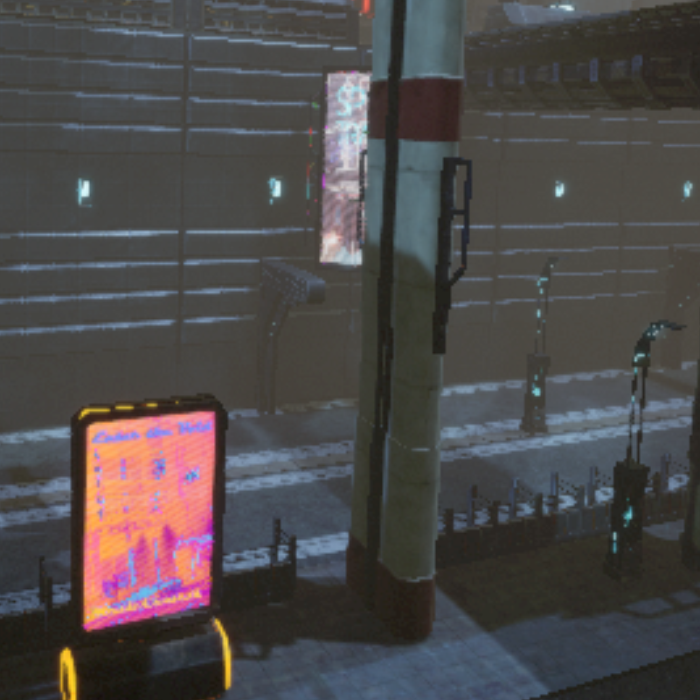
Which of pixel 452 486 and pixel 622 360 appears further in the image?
pixel 622 360

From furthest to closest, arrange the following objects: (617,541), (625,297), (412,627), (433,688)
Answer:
(625,297)
(617,541)
(412,627)
(433,688)

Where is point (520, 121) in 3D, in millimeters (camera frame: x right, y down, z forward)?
(6122, -8464, 30312)

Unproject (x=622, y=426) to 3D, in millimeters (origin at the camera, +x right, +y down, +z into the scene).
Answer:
(8691, 2159, 29108)

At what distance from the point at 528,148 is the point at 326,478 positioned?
15.0 meters

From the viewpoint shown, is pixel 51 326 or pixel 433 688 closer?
pixel 433 688

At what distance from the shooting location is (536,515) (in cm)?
2034

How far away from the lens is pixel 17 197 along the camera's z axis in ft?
75.3

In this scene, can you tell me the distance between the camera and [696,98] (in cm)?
1893

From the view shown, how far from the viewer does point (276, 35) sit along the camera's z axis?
2566 centimetres

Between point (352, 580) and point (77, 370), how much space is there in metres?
11.7

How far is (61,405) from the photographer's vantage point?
994 inches

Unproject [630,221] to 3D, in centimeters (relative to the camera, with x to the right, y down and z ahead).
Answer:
(1112, -543, 3456)

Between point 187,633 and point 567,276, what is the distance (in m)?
22.8

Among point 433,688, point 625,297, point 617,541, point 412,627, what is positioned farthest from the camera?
point 625,297

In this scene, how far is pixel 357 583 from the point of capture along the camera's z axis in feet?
58.1

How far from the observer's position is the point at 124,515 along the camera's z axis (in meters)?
20.4

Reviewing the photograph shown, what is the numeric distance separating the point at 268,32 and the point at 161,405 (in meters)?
16.4

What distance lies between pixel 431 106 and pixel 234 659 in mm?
10211

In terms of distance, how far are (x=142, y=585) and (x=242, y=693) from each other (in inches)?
147

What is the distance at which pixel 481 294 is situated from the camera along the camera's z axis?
31.4 metres

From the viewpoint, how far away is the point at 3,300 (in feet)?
76.9

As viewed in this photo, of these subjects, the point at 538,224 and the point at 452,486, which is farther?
the point at 538,224
